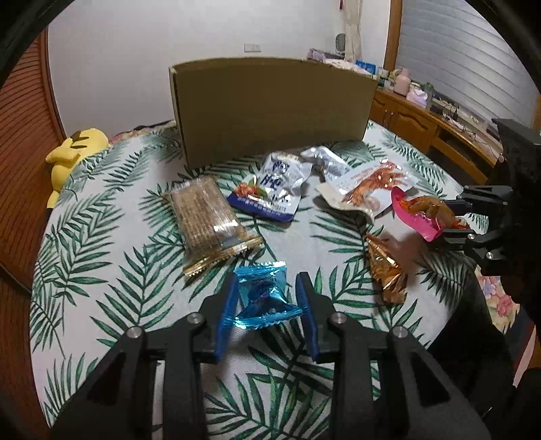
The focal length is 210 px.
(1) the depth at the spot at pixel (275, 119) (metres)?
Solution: About 0.238 metres
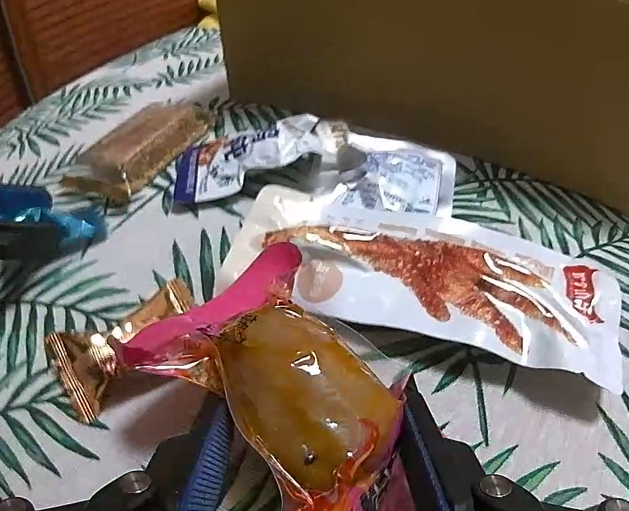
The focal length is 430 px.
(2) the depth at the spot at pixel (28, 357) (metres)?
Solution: About 0.158 metres
